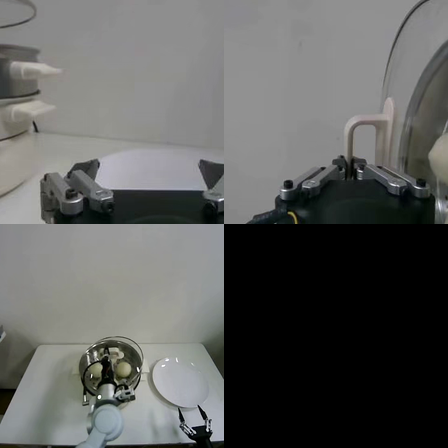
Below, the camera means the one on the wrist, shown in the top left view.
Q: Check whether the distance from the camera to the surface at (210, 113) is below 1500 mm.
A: Yes
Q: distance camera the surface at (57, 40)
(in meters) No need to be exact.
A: 0.72 m
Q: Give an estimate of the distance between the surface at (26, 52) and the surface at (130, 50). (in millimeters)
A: 355 mm
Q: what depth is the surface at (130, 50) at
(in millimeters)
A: 700 mm
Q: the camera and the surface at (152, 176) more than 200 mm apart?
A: Yes
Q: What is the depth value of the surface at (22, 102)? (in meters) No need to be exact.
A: 0.40 m
